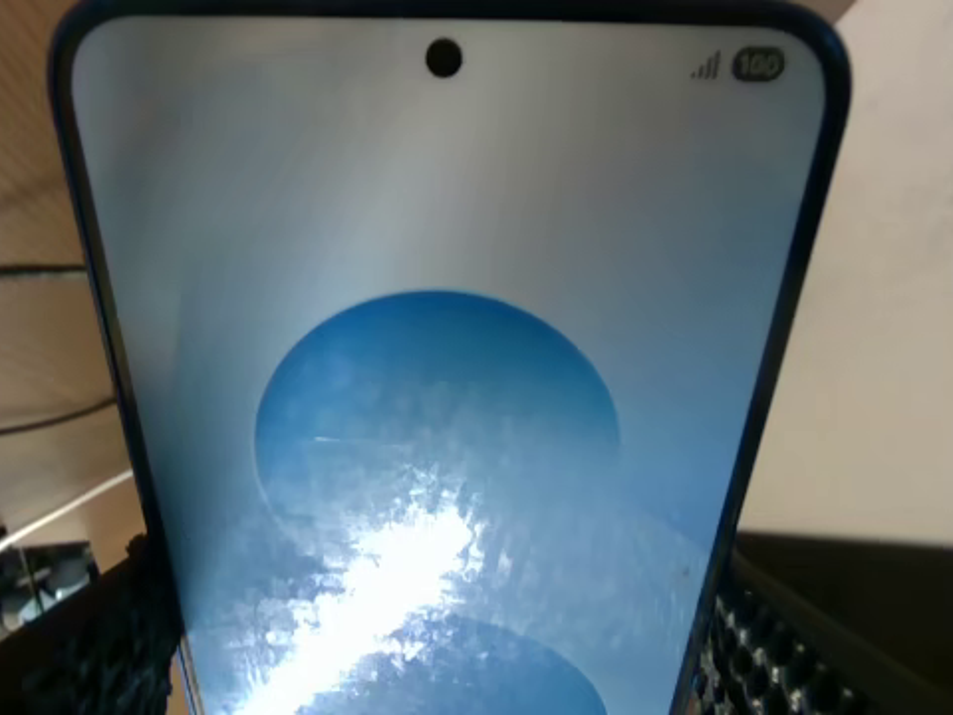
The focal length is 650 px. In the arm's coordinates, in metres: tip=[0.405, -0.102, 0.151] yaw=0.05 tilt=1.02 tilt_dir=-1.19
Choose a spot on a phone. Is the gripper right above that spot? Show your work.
Phone: at (449, 209)
Spot straight below the gripper: (433, 586)
Offset right in the image ≈ 0.022 m
Offset up in the image ≈ 0.036 m
Image right, in the arm's axes = (cos(yaw), sin(yaw)) = (cos(0.05), sin(0.05)) = (0.999, 0.050)
Image up, in the arm's axes = (-sin(yaw), cos(yaw)) = (-0.050, 0.999)
Move = offset right · image right + offset up · image up = 0.022 · (0.999, 0.050) + 0.036 · (-0.050, 0.999) = (0.020, 0.037) m
New position = tip + move = (0.405, -0.102) + (0.020, 0.037) = (0.425, -0.065) m
Distance to move = √(0.020² + 0.037²) = 0.042 m
Lined up (within 0.02 m)? 0.042 ≥ 0.02, so no
